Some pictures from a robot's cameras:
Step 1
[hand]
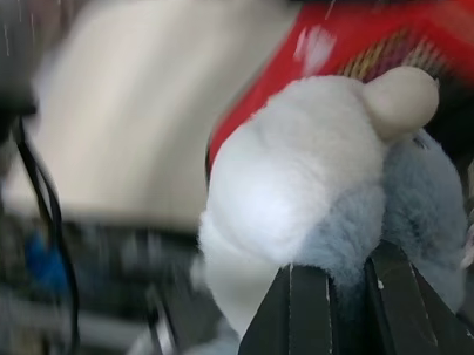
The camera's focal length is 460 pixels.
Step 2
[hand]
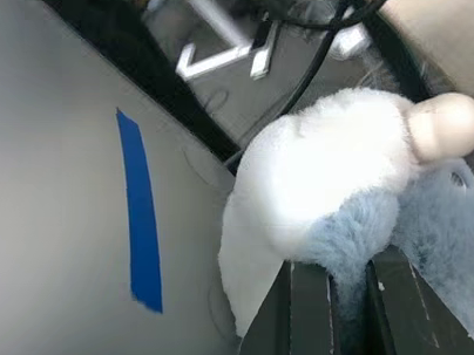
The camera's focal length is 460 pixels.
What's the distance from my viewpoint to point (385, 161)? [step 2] 3.6 inches
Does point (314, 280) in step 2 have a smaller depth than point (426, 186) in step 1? yes
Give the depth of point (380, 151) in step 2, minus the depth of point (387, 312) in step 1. 1.1 inches
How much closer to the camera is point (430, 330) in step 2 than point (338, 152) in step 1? 0.8 inches
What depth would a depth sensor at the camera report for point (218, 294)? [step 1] 4.1 inches
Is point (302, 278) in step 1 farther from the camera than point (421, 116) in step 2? no
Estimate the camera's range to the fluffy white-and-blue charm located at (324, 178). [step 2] 3.5 inches
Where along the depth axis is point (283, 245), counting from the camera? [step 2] 3.4 inches
